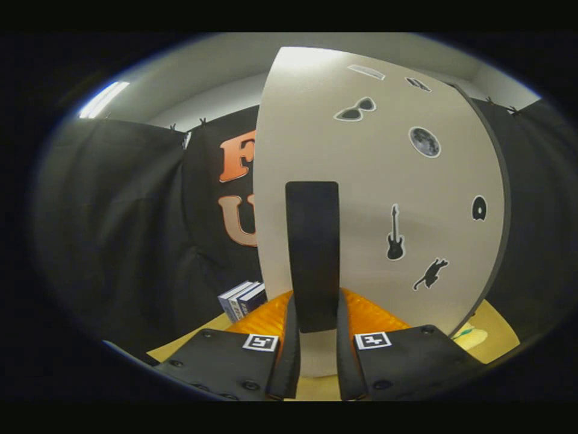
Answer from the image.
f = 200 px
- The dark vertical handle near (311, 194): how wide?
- About 3.1 cm, judging by the image.
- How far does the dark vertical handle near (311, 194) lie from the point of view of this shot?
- About 11.5 cm from the camera.
